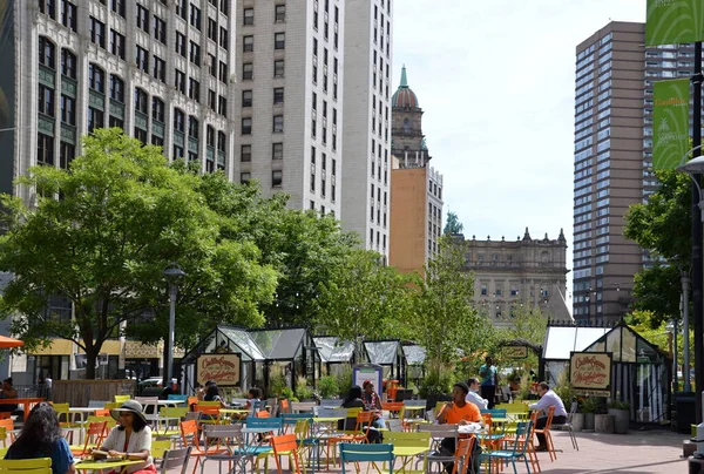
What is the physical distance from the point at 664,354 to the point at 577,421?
130 inches

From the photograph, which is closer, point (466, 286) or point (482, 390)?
point (482, 390)

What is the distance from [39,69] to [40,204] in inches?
674

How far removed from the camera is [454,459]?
51.4ft

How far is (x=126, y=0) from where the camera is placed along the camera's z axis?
211 feet

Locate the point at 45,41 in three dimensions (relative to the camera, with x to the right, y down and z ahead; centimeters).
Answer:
(-1524, -970, 5522)

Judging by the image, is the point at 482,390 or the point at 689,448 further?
the point at 482,390

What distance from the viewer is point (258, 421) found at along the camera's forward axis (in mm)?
17922

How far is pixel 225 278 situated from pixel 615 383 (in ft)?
48.9

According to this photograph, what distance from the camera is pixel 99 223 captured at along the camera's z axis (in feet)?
128

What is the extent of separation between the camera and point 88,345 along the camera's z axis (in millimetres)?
40438

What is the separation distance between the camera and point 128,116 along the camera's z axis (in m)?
63.6

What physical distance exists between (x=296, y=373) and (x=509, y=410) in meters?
16.7

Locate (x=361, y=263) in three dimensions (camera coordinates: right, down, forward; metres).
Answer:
(0.46, 1.22, 51.38)

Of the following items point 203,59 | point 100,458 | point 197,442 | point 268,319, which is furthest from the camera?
point 203,59

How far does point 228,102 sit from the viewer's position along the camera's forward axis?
7906cm

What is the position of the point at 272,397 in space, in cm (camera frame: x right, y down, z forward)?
(-255, 515, 3575)

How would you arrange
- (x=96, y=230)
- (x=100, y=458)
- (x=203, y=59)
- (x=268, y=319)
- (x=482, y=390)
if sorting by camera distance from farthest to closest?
(x=203, y=59) → (x=268, y=319) → (x=96, y=230) → (x=482, y=390) → (x=100, y=458)

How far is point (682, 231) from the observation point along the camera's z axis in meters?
38.2

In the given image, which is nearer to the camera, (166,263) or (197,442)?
(197,442)

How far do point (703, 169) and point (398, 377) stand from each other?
3010cm

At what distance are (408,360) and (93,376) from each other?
22.4 meters

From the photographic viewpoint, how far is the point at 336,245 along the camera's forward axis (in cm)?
6462
